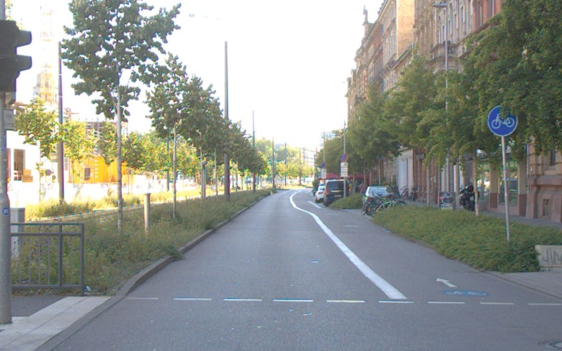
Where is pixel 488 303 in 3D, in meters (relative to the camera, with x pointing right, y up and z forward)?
(2.88, -1.68, 12.17)

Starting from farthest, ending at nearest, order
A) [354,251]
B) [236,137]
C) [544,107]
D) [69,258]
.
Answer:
[236,137]
[354,251]
[544,107]
[69,258]

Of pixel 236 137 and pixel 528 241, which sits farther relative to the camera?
pixel 236 137

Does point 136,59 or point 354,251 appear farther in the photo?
point 354,251

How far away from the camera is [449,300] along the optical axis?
487 inches

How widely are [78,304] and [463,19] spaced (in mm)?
45937

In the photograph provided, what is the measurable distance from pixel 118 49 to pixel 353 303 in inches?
375

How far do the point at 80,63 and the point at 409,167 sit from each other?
6111 centimetres

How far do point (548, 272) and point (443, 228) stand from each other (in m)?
9.29

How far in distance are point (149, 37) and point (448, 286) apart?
27.3 ft

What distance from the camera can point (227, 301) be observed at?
39.3 feet

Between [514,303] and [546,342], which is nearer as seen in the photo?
[546,342]

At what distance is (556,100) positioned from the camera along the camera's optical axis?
17.2 metres

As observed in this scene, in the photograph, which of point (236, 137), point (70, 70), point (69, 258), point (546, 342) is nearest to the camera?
point (546, 342)

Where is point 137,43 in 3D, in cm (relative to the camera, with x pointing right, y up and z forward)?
(-300, 264, 1869)

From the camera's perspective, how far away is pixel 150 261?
56.1 ft

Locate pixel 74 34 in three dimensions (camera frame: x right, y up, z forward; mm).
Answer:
(-4259, 2771, 18381)

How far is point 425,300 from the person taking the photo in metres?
12.3

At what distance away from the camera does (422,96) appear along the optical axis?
127ft

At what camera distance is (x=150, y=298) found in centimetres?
1221

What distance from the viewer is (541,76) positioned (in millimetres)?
18377

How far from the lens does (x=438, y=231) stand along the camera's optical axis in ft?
82.1

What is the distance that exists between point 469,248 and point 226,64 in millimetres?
36036
